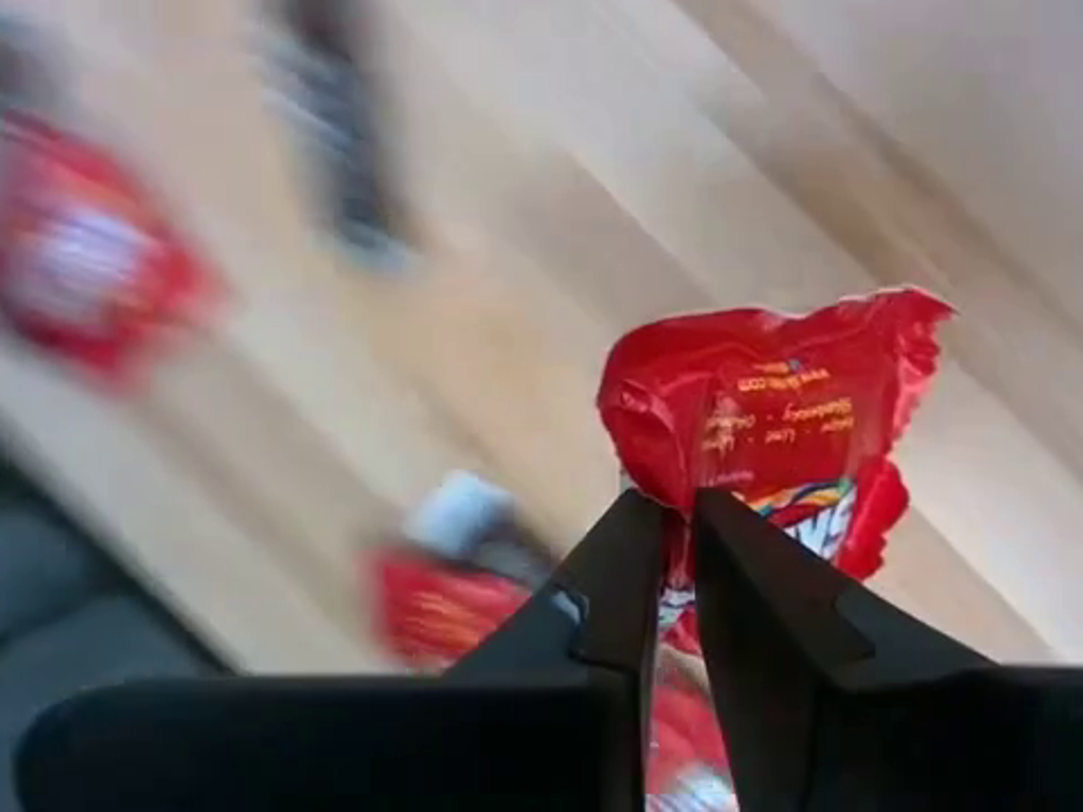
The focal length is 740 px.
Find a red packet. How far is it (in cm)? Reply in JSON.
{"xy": [93, 278], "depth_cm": 24.7}
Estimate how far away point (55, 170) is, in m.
0.23
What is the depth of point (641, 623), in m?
0.07
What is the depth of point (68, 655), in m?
0.32
